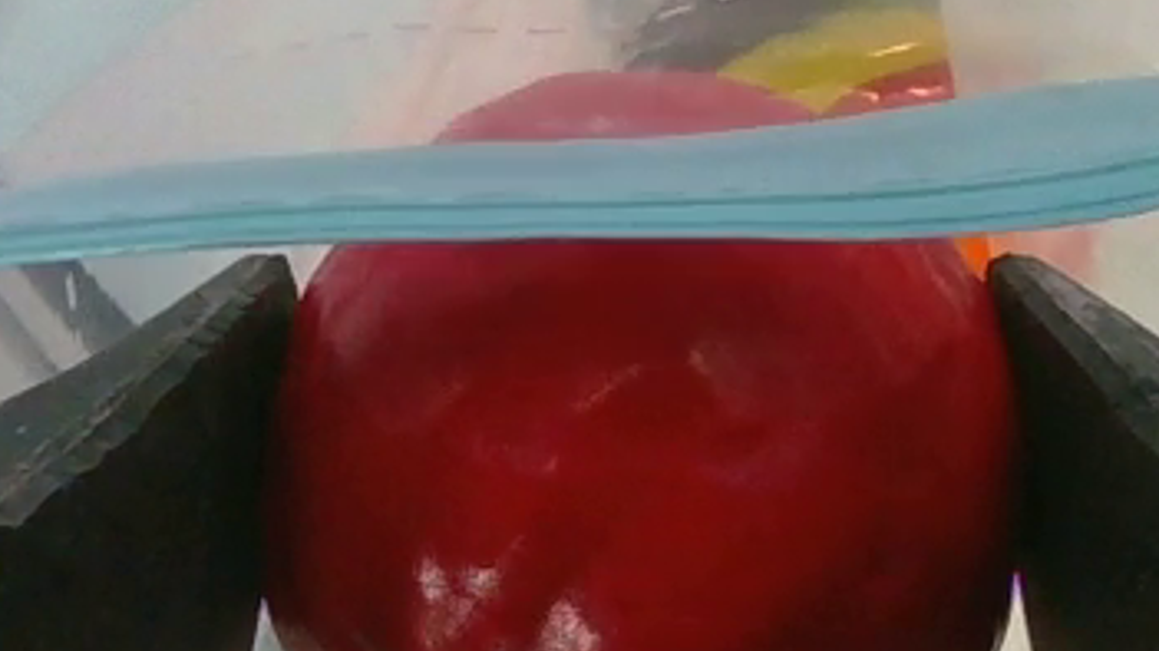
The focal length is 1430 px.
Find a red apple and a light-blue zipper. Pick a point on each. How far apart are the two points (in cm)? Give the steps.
Red apple: pixel (642, 454), depth ~ 10.4 cm
Light-blue zipper: pixel (1078, 150), depth ~ 10.8 cm
Gap across the image ~ 4.0 cm
Depth gap = 10.8 - 10.4 = 0.4 cm
Distance = sqrt(gap across the image**2 + depth gap**2) = sqrt(4.0**2 + 0.4**2) = 4.0 cm
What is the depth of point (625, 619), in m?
0.10
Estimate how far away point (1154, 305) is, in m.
0.28
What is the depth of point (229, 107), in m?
0.40
